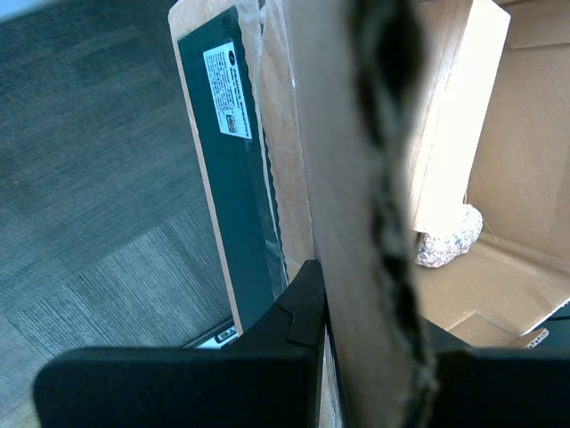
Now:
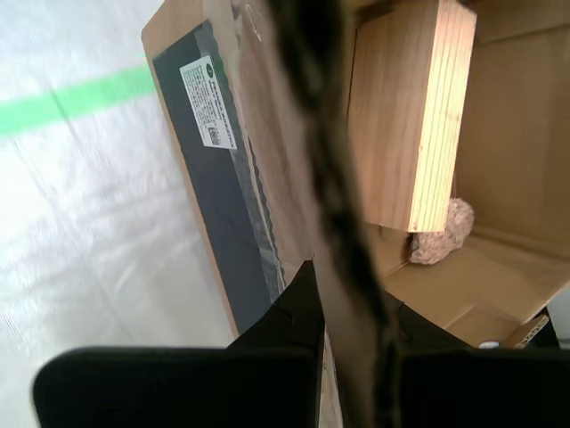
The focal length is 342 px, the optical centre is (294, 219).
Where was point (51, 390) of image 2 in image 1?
on the gripper
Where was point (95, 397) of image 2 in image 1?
on the gripper
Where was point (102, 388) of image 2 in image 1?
on the gripper
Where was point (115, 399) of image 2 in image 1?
on the gripper
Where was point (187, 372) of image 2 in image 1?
on the gripper
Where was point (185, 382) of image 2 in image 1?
on the gripper
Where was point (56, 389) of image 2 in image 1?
on the gripper
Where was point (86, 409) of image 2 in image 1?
on the gripper
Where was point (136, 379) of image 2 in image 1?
on the gripper
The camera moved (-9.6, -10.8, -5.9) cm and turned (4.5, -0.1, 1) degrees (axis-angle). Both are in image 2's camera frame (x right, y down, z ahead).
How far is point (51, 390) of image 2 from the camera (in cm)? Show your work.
In image 1: it moves with the camera, so can't triangulate
Depth by eye ≈ 3.1 cm
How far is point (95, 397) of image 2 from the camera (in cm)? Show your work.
In image 1: it moves with the camera, so can't triangulate
Depth by eye ≈ 3.1 cm
